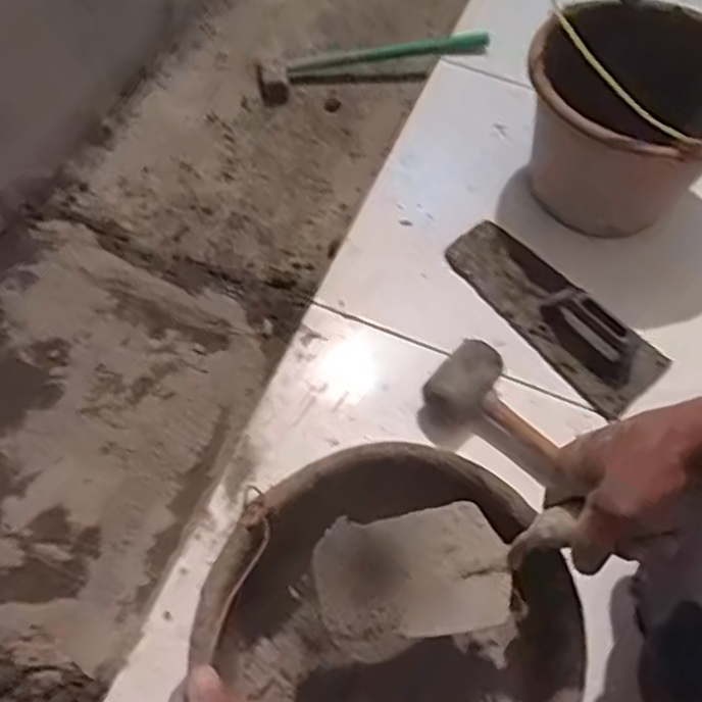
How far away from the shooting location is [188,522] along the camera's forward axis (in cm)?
70.6

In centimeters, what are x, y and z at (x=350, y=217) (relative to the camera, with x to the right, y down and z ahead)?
(-0.1, -18.7, 96.5)

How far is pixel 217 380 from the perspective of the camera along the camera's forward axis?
0.78 m

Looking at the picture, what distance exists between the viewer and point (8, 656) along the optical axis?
0.64 metres

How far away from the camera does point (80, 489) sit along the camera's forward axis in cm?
71.6

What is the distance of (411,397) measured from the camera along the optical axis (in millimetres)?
783

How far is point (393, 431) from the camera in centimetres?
76.4

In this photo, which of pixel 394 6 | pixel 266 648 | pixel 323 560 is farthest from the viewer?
pixel 394 6

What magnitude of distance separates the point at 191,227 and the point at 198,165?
0.383 feet

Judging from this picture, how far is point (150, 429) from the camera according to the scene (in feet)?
2.47

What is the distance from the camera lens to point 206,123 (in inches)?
40.85

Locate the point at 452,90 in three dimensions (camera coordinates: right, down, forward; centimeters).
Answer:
(15.3, -39.4, 103.6)

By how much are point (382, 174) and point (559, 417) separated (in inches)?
16.07

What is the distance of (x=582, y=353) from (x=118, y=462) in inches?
21.50

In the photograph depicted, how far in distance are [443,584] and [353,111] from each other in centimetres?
78.6

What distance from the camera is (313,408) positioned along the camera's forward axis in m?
0.77

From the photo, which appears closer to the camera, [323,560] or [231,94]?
[323,560]

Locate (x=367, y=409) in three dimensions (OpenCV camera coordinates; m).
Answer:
(0.019, 0.067, 0.777)

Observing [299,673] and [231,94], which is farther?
[231,94]

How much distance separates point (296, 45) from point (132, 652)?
906 millimetres

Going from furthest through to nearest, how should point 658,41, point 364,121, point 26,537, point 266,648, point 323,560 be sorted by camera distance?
point 364,121 > point 658,41 > point 26,537 > point 266,648 > point 323,560

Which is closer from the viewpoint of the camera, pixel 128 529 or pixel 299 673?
pixel 299 673

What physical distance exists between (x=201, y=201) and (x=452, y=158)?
1.168 ft
